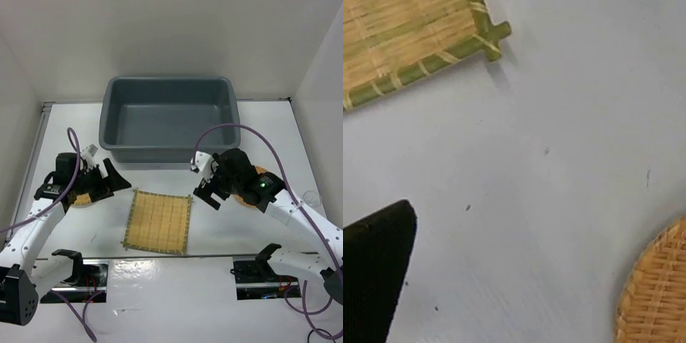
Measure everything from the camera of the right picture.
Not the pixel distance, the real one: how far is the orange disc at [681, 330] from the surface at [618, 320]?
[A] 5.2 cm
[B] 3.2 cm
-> A
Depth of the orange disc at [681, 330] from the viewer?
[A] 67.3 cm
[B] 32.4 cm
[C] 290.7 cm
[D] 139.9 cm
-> B
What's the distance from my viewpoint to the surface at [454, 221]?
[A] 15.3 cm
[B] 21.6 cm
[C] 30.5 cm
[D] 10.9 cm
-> C
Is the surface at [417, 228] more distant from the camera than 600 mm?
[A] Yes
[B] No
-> B
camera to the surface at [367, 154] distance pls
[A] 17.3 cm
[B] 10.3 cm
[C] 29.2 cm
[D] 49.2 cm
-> C
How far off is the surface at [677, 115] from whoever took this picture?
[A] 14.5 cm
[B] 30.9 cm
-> B
